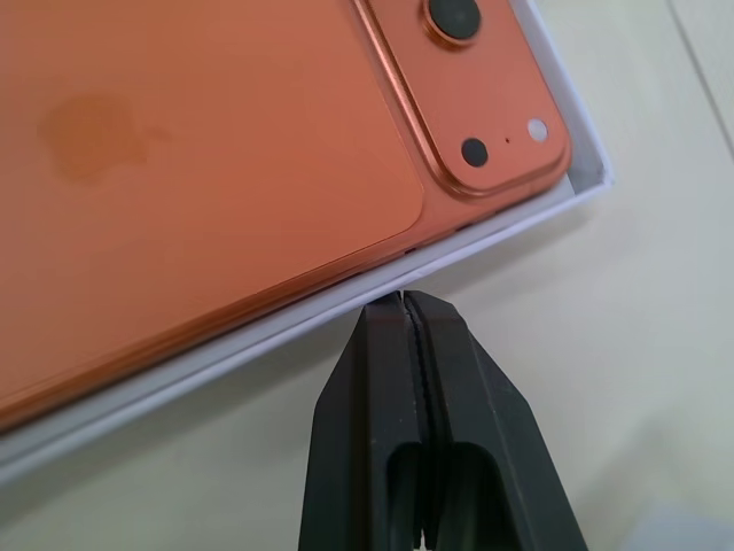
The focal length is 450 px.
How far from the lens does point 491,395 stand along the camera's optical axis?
65 mm

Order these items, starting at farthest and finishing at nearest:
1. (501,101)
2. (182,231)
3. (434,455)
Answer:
(501,101)
(182,231)
(434,455)

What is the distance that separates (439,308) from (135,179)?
60mm

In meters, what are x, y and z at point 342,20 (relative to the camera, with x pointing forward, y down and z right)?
(0.098, -0.056, -0.004)

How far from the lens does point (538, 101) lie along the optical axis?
112mm

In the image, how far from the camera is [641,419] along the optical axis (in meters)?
0.137

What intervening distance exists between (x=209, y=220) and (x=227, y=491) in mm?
56

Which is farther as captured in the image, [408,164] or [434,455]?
[408,164]

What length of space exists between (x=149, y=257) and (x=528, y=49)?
0.337 feet

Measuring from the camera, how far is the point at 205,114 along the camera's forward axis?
8.6cm

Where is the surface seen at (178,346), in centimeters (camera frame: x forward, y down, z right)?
(7.9, 1.2, -3.2)

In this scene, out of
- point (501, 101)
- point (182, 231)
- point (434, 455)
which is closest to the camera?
point (434, 455)

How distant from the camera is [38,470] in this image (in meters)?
0.081

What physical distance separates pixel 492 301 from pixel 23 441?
109 millimetres

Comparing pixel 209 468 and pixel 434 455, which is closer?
pixel 434 455

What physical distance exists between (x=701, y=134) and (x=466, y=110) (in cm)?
13.5

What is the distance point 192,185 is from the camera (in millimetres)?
82

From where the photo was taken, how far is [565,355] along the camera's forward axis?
0.431 ft

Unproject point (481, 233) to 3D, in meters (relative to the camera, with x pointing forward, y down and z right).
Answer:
(0.109, -0.010, 0.029)

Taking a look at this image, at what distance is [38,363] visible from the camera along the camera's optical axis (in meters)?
0.070

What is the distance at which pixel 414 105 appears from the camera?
0.100m

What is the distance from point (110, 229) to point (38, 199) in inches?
0.49

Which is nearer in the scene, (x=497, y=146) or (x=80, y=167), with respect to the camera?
(x=80, y=167)
